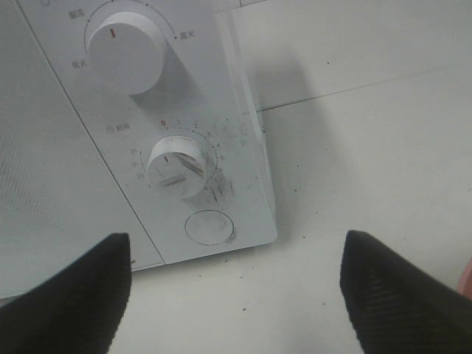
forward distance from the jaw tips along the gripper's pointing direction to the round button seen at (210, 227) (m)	0.136
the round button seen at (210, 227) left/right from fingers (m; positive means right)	-0.016
